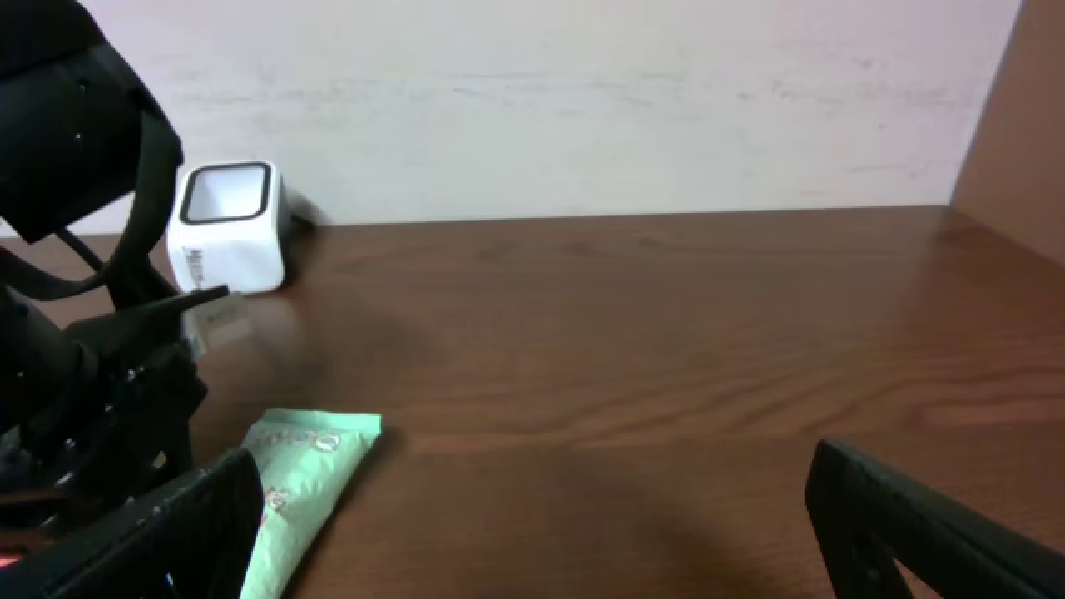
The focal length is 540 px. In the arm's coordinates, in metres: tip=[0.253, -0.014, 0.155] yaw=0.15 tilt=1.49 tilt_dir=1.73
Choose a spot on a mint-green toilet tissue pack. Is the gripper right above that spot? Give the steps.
Mint-green toilet tissue pack: at (308, 446)
Going straight down, the gripper lands: below the image
Error right in the image ~ -0.121 m
Error up in the image ~ 0.142 m
Image right, in the arm's axes = (cos(yaw), sin(yaw)) = (cos(0.15), sin(0.15)) = (0.989, 0.149)
Image up, in the arm's axes = (-sin(yaw), cos(yaw)) = (-0.149, 0.989)
Move = error right * image right + error up * image up = -0.121 * (0.989, 0.149) + 0.142 * (-0.149, 0.989) = (-0.141, 0.122) m
Goal = tip + move = (0.253, -0.014) + (-0.141, 0.122) = (0.112, 0.108) m
Distance to move = sqrt((-0.141)**2 + 0.122**2) = 0.186 m
Lined up (within 0.02 m)? 0.186 >= 0.02, so no
